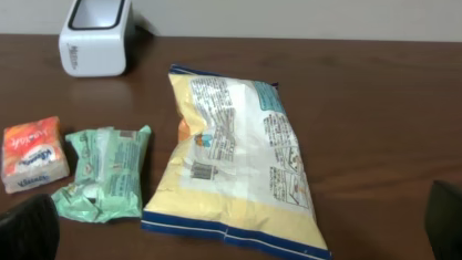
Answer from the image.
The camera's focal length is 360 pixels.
After spinning the image a half circle, would the orange tissue pack lie right or left of centre?
Answer: right
If this photo were mirrored horizontally, on which side of the orange tissue pack would the gripper appear, right or left?
Answer: left
If air were blown at the teal packet at (100, 198) from the photo's middle outward, which way would the teal packet at (100, 198) be pushed, left or right?
Answer: left
